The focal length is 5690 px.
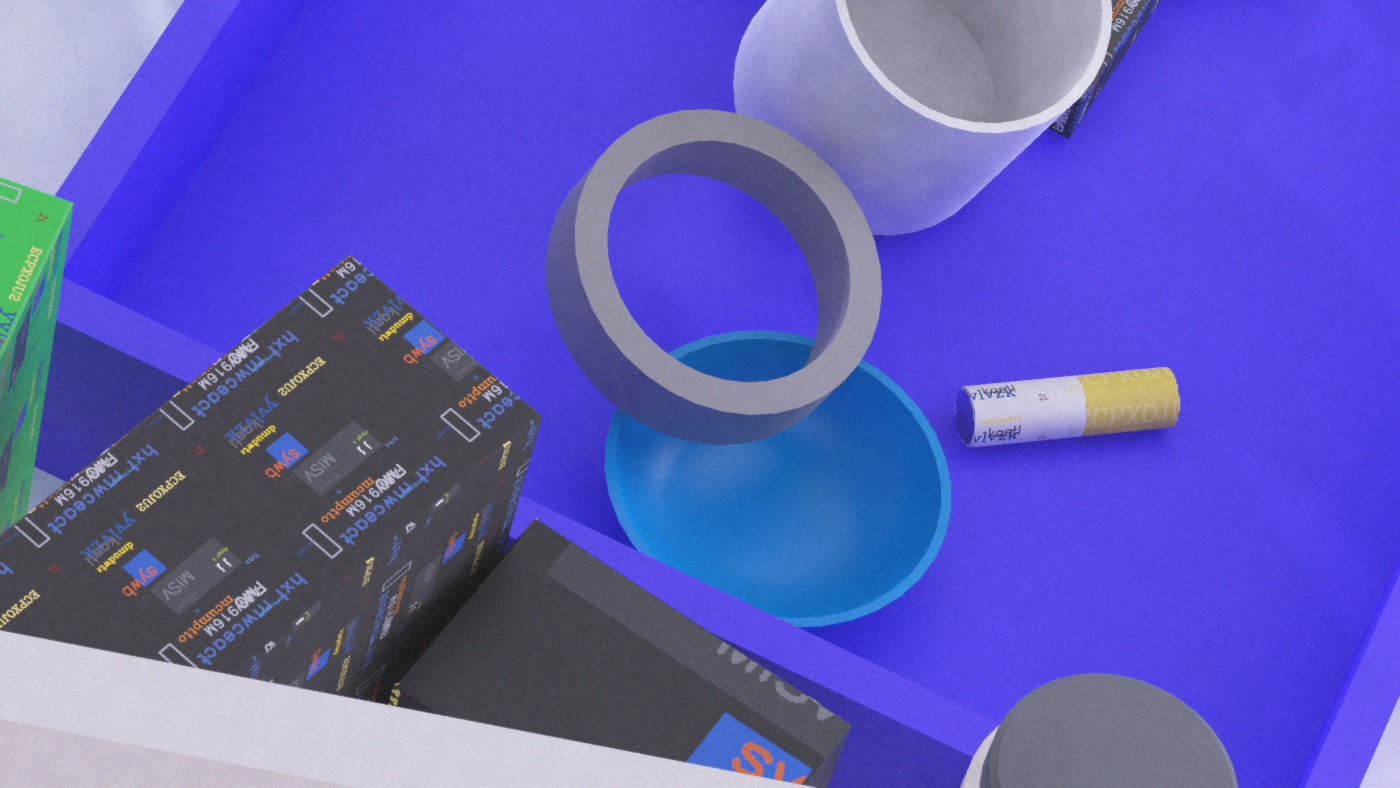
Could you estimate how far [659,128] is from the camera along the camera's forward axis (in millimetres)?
1654

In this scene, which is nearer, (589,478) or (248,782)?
(248,782)

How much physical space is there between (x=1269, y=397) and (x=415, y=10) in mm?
287

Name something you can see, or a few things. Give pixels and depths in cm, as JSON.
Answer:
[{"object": "bowl", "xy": [789, 493], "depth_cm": 167.3}]

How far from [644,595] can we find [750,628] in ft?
0.369

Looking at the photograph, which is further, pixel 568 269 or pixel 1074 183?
pixel 1074 183

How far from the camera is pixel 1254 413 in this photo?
1724 mm

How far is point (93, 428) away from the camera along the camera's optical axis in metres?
1.612

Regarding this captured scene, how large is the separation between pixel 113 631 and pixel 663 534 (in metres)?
0.318

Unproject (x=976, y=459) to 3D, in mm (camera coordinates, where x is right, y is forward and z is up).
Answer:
(82, 1696, -20)

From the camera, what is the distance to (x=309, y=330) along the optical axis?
4.670 ft

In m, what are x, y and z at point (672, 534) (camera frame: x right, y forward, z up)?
(-0.008, 1.656, -0.041)

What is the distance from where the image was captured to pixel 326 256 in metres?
1.696

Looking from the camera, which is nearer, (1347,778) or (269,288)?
(1347,778)

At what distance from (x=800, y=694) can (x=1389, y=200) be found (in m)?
0.407

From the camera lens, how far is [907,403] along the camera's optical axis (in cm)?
167.0

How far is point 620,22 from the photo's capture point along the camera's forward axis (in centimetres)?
176.5

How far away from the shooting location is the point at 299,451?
140.3cm
